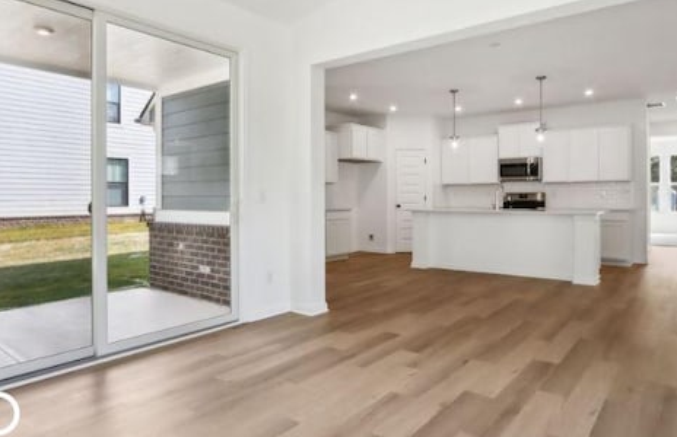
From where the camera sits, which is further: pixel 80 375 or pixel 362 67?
pixel 362 67

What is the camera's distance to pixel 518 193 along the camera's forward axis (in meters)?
8.80

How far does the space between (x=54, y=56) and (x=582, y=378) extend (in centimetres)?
417

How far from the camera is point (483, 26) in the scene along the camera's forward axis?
135 inches

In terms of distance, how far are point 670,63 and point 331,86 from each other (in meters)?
4.31

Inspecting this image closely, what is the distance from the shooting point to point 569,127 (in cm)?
829

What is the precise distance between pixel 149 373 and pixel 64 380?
1.65ft

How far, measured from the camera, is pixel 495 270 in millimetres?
6868

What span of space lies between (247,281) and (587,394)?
283 centimetres

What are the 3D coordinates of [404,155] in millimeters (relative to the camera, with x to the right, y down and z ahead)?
(1333, -1283, 9357)

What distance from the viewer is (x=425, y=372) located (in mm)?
3160

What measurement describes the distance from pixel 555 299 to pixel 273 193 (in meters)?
3.28

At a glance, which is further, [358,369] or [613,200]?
[613,200]

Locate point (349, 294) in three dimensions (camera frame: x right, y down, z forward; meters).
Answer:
(0.13, 0.88, 5.54)

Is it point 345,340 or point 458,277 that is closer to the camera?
point 345,340

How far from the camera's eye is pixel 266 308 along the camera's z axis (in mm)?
4566

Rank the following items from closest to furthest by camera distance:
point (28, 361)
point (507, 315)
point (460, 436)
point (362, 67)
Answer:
point (460, 436) → point (28, 361) → point (507, 315) → point (362, 67)

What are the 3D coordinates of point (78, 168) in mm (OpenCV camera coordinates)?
(-1858, -364, 3335)

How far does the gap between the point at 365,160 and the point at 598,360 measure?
6272 mm

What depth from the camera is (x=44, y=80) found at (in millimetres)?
3223

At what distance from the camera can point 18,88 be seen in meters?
3.12

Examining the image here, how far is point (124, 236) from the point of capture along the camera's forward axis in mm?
3657

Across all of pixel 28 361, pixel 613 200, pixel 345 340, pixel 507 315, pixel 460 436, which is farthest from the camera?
pixel 613 200
